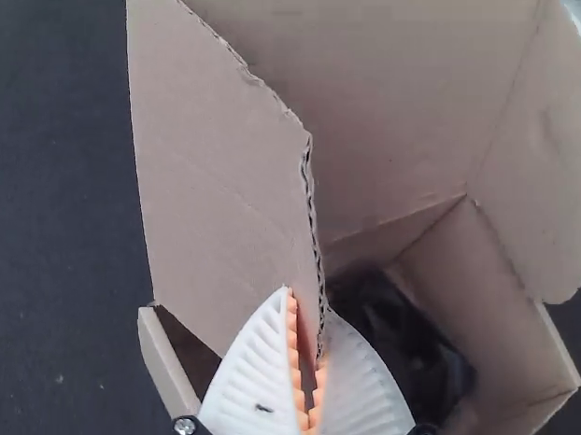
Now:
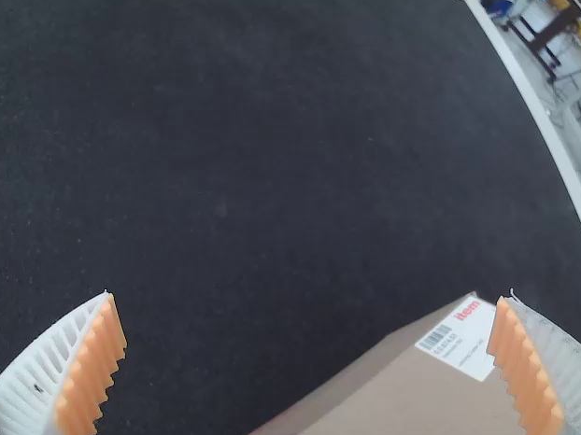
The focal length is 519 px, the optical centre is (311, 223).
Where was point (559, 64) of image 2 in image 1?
out of view
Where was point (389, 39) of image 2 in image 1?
out of view
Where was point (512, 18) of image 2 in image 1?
out of view
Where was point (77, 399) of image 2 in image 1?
on the gripper
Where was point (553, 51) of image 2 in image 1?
out of view
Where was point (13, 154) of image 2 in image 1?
out of view
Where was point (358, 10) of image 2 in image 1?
out of view
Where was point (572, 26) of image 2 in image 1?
out of view
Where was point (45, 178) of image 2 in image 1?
out of view
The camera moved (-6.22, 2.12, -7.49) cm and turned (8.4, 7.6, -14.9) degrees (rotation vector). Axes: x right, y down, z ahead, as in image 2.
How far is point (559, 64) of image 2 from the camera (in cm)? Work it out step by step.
Same point in image 1: out of view, so can't triangulate
Depth ≈ 352.6 cm
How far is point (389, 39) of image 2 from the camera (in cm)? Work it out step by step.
Same point in image 1: out of view, so can't triangulate
Depth ≈ 63.5 cm
